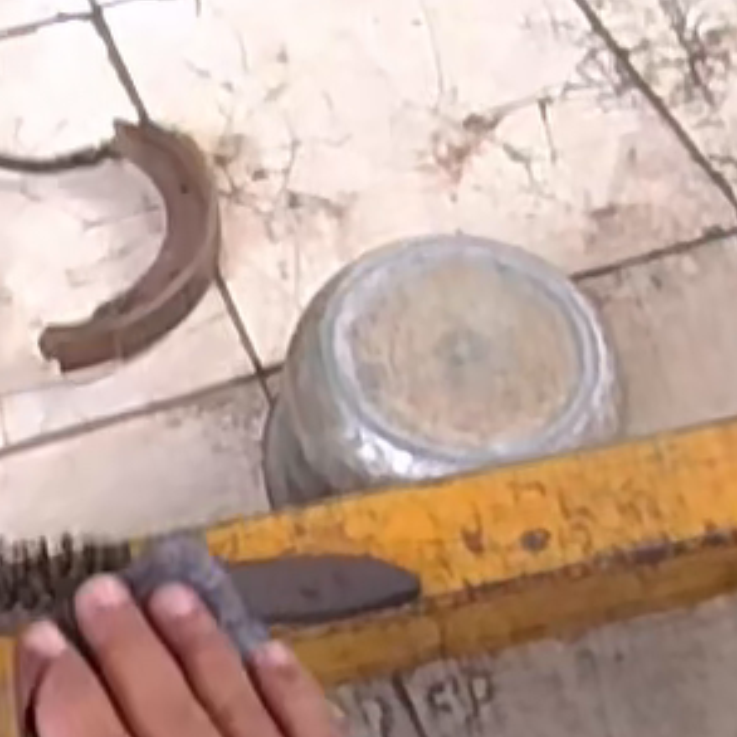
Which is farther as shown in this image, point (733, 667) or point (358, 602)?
point (733, 667)

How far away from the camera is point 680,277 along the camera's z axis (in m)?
1.078

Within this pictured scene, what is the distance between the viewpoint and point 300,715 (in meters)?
0.422

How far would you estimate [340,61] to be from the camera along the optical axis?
119.0 centimetres

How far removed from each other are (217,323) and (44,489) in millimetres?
170

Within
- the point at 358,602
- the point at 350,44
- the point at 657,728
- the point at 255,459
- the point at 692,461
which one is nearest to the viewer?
the point at 358,602

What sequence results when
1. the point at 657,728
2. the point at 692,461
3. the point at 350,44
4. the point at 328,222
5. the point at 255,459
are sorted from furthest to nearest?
the point at 350,44 → the point at 328,222 → the point at 255,459 → the point at 657,728 → the point at 692,461

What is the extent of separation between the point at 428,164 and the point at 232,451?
0.987ft

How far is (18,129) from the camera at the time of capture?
1.127 m

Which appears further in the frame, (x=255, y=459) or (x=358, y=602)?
(x=255, y=459)

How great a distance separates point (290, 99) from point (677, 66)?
1.109ft

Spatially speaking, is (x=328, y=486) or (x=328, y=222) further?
(x=328, y=222)

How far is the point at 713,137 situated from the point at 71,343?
0.547 metres

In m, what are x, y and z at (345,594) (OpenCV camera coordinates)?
(-0.011, 0.109, 0.712)

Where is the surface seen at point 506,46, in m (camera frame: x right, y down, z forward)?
(0.119, -0.276, 1.221)

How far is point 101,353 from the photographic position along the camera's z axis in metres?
1.000

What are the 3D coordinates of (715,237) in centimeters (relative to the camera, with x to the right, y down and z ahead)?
(26.9, -10.2, 111.6)

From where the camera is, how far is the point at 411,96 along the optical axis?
1.170 meters

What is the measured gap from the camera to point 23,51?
1189mm

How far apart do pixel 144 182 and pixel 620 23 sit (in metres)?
0.452

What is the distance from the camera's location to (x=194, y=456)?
97.1cm

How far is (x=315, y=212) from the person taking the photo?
1097 mm

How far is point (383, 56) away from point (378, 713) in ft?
1.860
